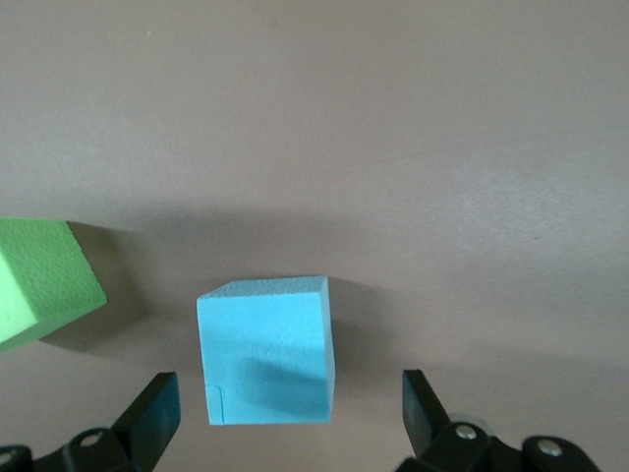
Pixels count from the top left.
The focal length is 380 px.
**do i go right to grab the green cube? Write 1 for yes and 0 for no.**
0

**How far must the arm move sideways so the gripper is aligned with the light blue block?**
1.2 cm to the left or so.

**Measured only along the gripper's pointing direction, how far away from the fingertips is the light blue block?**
1.1 cm from the fingertips.

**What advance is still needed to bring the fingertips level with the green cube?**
4.7 cm forward.

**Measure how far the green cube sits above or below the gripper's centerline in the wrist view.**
A correction of 2.9 cm up.

